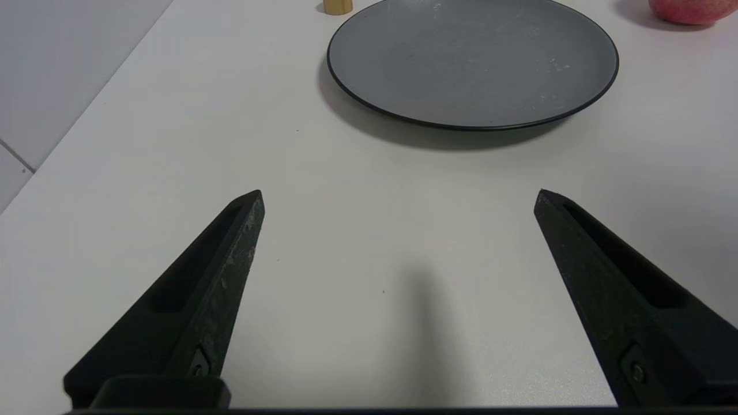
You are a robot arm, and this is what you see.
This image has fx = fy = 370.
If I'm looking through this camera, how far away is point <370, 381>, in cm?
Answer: 16.3 cm
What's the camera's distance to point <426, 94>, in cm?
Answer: 28.6 cm
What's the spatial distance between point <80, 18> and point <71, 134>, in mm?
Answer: 102 mm
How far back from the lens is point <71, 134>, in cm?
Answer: 29.4 cm
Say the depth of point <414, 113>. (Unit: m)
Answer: 0.268 m
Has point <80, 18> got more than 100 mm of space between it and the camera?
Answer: yes
